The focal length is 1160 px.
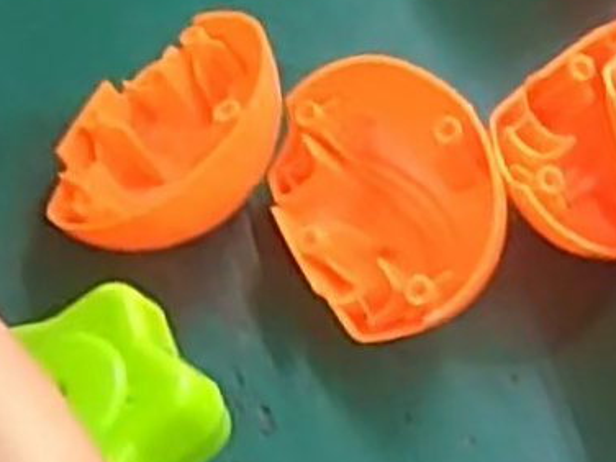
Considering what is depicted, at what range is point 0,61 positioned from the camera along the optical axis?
1.408 feet

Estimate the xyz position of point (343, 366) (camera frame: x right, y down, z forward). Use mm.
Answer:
(11, 42, 364)

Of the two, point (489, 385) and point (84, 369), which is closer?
point (84, 369)

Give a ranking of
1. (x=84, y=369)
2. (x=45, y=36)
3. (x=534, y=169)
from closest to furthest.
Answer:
(x=84, y=369), (x=534, y=169), (x=45, y=36)

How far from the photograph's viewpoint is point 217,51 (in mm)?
397

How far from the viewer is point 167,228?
1.160 ft

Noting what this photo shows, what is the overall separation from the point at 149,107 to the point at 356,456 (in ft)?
0.47

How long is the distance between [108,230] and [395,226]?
0.10 meters

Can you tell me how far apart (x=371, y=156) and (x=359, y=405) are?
0.278ft

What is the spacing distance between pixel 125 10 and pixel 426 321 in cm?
18.6

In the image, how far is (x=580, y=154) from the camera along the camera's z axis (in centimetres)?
38.4

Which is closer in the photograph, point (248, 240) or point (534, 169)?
point (534, 169)

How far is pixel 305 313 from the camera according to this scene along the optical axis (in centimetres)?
37.2

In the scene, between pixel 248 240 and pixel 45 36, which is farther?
pixel 45 36

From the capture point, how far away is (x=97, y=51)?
428 millimetres

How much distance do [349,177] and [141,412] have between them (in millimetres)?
126

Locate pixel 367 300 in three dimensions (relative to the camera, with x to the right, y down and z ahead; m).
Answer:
(0.018, 0.021, 0.355)

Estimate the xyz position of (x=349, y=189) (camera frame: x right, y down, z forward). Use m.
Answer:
(0.014, -0.014, 0.389)

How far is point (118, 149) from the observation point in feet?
1.28

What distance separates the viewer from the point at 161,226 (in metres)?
0.35

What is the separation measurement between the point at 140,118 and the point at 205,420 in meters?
0.14

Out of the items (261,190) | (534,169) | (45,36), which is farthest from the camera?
(45,36)

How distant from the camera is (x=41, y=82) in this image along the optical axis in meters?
0.42
